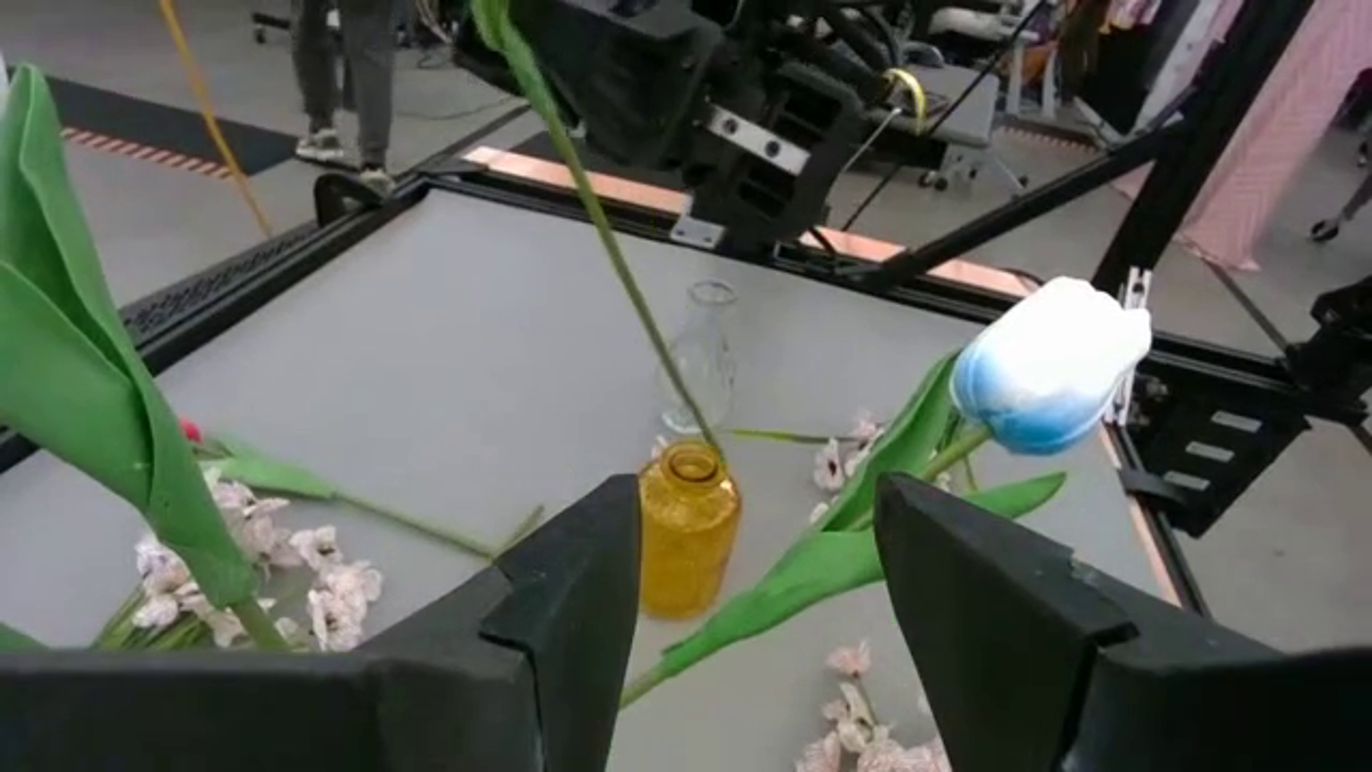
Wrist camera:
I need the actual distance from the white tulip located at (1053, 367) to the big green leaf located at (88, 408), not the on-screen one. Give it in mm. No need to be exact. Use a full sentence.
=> The straight-line distance between the white tulip located at (1053, 367) and the big green leaf located at (88, 408) is 191 millimetres.
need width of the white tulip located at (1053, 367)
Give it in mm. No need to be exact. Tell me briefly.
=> The white tulip located at (1053, 367) is roughly 32 millimetres across.
